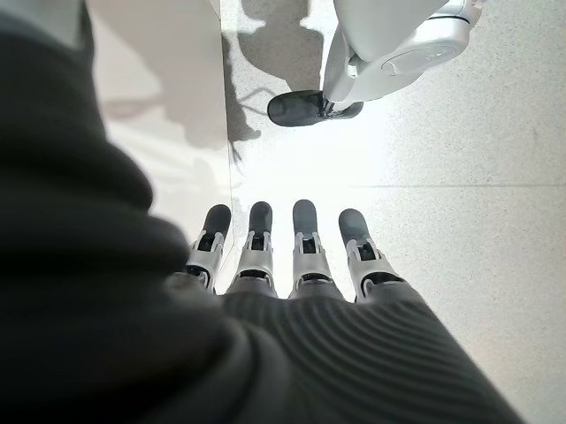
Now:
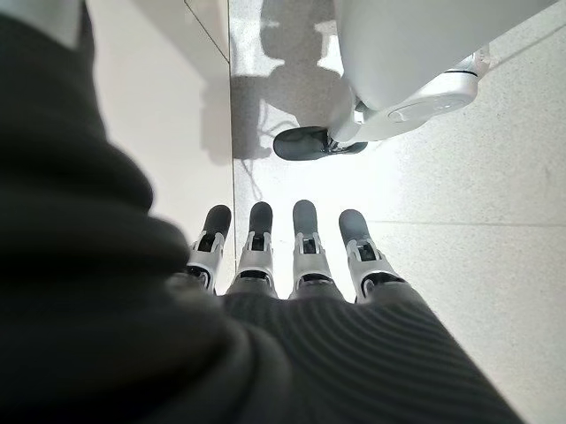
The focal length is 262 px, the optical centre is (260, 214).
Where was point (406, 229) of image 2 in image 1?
[398, 192]
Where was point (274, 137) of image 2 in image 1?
[268, 102]
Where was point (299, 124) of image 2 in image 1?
[291, 88]
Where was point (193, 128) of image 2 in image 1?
[188, 91]
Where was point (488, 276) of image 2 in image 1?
[474, 235]
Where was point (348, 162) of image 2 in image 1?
[343, 126]
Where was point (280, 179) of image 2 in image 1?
[275, 147]
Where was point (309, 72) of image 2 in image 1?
[302, 32]
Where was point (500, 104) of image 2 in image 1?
[493, 65]
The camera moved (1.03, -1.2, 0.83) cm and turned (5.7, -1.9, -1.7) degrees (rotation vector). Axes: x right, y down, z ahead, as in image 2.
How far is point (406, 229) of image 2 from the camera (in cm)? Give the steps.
Match in image 1: (398, 192)
Lens distortion: small
Without the rotation = (398, 192) rotated by (-5.7, 1.9, 1.7) degrees = (409, 222)
Shift in y = 222 − 229 = -7 px, too small to triangulate
Depth ≈ 52.0 cm
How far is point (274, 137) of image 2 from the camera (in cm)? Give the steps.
Match in image 1: (268, 102)
Lens distortion: small
Without the rotation = (268, 102) rotated by (-5.7, 1.9, 1.7) degrees = (279, 132)
Shift in x = 279 − 274 = 5 px, too small to triangulate
Depth ≈ 52.0 cm
